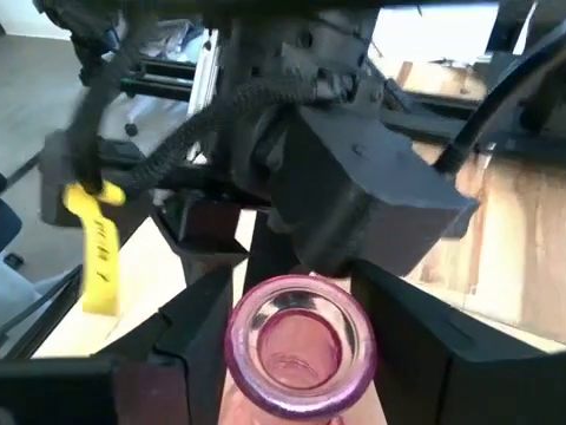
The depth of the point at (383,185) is 10 cm.
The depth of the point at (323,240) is 11 cm.
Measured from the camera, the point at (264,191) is 14 cm away.
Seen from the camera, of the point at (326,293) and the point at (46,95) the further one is the point at (46,95).
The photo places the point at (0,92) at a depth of 232 cm.
